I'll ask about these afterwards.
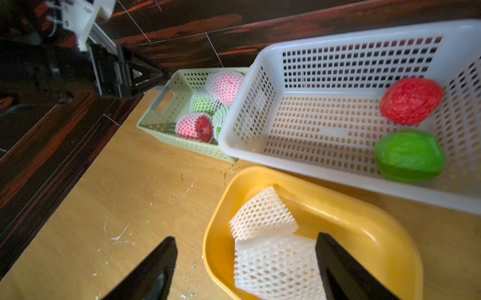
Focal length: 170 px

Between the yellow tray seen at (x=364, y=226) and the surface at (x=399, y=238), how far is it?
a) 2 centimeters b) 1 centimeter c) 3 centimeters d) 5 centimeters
d

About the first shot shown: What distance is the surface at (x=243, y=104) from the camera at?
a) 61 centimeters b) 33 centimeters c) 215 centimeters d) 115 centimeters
b

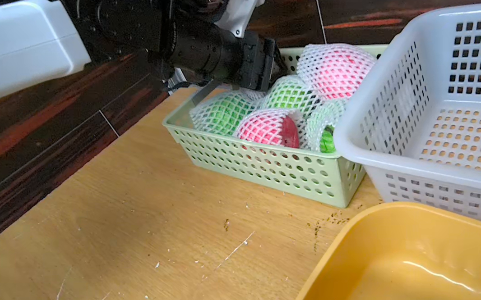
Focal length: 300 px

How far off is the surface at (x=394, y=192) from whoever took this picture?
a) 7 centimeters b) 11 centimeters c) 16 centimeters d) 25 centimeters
d

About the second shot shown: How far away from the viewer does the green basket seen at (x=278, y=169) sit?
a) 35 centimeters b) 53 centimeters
a

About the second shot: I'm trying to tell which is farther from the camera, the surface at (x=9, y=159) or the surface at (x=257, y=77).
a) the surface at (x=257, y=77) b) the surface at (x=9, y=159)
b

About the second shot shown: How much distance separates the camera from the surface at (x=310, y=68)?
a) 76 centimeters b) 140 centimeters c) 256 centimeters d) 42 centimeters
d

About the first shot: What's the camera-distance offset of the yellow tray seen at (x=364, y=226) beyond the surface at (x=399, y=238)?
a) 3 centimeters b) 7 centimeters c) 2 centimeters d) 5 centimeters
d

